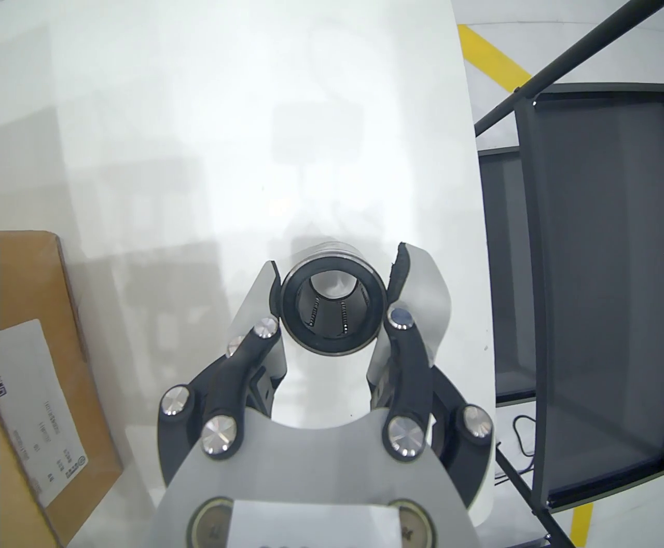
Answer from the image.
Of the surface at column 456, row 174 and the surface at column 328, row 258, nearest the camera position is the surface at column 328, row 258.
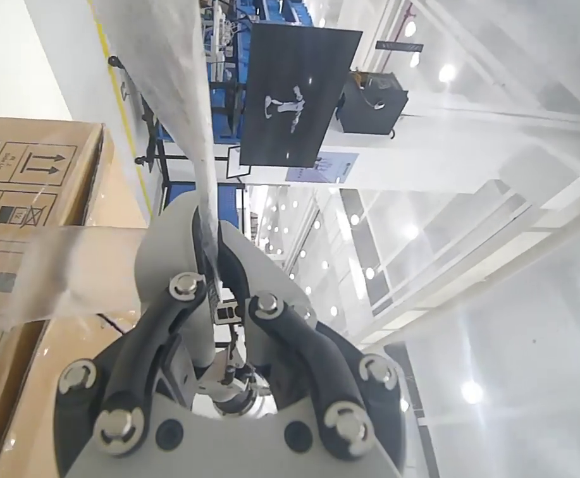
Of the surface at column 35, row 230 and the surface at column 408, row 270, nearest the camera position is the surface at column 35, row 230.
